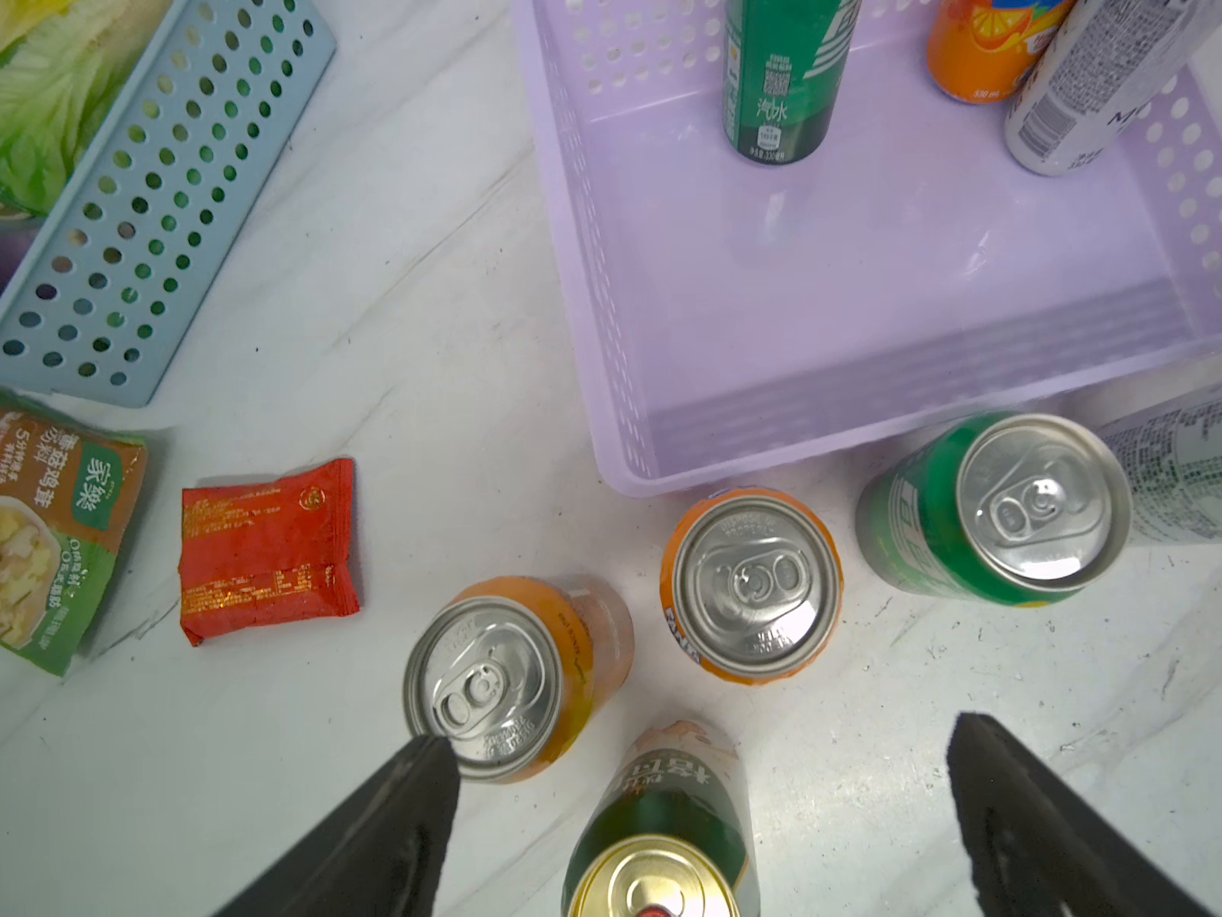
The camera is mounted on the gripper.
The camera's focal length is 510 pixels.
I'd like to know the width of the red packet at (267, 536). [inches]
3.6 inches
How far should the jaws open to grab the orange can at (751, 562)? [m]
0.059 meters
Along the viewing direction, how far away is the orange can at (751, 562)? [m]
0.167 meters
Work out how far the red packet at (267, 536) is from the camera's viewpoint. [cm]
27.9 centimeters
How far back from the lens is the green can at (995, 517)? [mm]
166 millimeters
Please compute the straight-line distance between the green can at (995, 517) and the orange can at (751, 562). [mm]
79 millimeters
